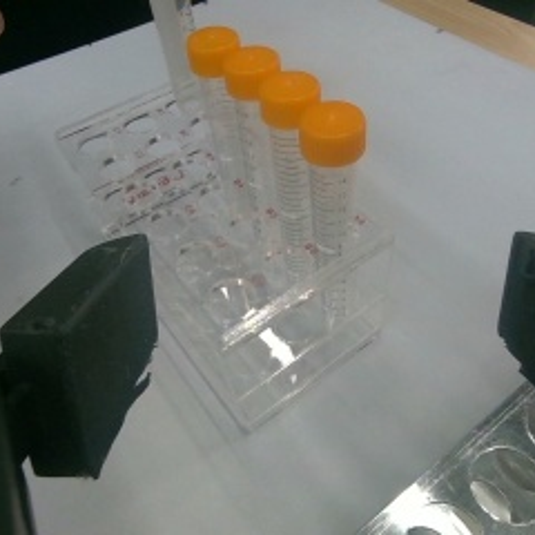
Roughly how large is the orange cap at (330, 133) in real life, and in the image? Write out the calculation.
Actual span: about 1.9 cm
Edge pixels: (299, 133), (364, 133)
Apparent span = 364 - 299 = 65 px
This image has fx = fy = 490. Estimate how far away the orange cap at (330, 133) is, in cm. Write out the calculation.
Distance from the camera = focal length * actual span / apparent span = 490 * 1.9 / 65 = 14.3 cm
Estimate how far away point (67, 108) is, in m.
0.378
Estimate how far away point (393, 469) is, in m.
0.198
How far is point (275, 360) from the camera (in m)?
0.202
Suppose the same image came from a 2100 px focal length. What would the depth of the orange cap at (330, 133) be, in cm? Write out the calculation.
Distance from the camera = focal length * actual span / apparent span = 2100 * 1.9 / 65 = 61.4 cm
